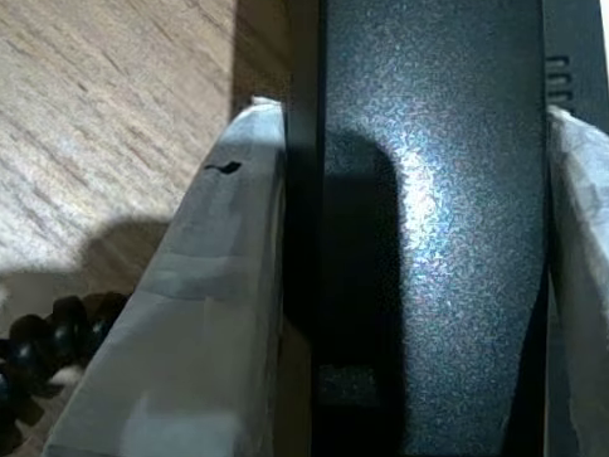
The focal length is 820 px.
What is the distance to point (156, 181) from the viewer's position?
0.725 ft

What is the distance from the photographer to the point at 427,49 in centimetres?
9.6

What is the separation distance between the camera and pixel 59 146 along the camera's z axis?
0.706 feet

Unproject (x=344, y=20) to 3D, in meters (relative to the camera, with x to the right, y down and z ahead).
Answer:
(0.005, -0.025, 0.096)

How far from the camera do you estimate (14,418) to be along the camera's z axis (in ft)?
0.62

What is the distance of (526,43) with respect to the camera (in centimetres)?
9.8

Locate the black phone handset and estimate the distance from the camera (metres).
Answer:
[418, 24], 0.097 metres

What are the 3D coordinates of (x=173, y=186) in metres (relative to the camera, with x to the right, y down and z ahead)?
(-0.035, -0.012, 0.222)

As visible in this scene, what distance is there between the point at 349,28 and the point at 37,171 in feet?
0.46

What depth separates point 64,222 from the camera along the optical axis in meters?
0.21

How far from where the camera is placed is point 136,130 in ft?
0.72

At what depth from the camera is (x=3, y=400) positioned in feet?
0.61
